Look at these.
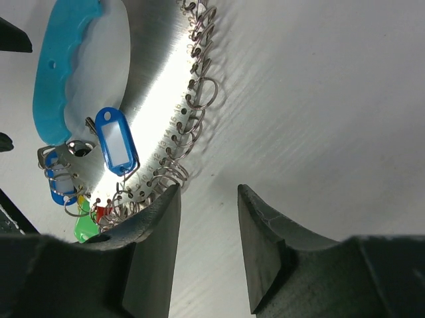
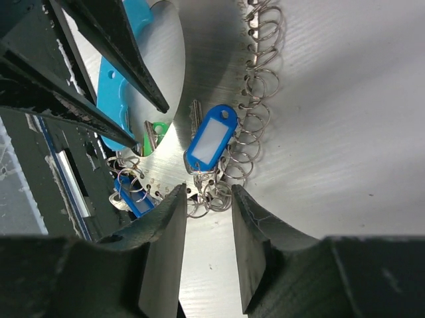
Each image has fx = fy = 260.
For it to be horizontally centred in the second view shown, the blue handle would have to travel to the right.
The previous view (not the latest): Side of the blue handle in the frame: left.
